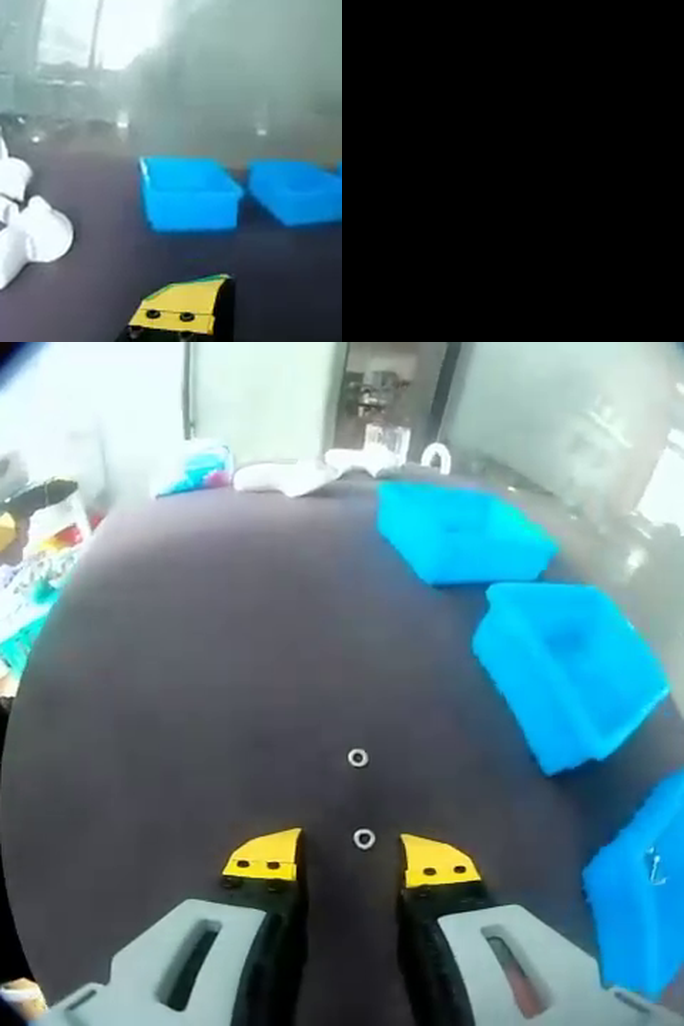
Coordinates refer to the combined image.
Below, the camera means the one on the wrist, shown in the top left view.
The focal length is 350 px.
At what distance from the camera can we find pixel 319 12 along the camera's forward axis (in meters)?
0.685

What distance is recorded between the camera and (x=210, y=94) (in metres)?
0.715

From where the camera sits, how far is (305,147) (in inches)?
30.44

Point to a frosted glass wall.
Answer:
(281, 15)

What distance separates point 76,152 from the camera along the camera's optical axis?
71.7cm

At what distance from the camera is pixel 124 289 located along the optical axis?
0.315 metres

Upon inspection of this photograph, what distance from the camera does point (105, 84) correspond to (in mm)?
686

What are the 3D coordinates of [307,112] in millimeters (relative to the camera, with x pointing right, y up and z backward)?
(310, 134, -752)

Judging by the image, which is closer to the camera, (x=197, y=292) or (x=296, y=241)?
(x=197, y=292)

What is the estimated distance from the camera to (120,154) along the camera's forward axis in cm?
72.9

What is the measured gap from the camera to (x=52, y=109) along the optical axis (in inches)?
27.05

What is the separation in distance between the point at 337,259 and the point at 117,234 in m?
0.263

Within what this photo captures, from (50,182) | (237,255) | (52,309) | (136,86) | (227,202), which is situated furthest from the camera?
(136,86)

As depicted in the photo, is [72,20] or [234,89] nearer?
[72,20]

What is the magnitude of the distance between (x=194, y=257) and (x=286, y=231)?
0.144 metres

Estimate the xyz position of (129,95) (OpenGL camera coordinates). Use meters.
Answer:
(-0.089, 0.144, -0.697)

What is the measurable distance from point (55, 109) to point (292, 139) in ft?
1.732

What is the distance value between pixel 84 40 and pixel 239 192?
0.441 meters
